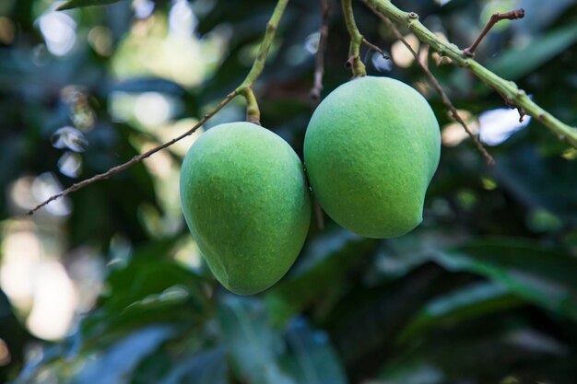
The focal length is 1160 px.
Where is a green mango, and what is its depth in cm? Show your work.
Position in the image: (244, 203)
Opposite edges: (233, 122), (259, 290)
Apparent size = sqrt((259 - 233)^2 + (290 - 122)^2) = 170 px
Actual size ≈ 10.0 cm
Depth = focal length * actual size / apparent size = 1160 * 10.0 / 170 = 68.2 cm
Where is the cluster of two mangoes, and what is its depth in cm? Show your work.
Position in the image: (341, 177)
Opposite edges: (190, 230), (437, 123)
Apparent size = sqrt((437 - 190)^2 + (230 - 123)^2) = 269 px
Actual size ≈ 16.0 cm
Depth = focal length * actual size / apparent size = 1160 * 16.0 / 269 = 69.0 cm
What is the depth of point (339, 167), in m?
0.68
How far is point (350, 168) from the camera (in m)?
0.68
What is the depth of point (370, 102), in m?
0.69
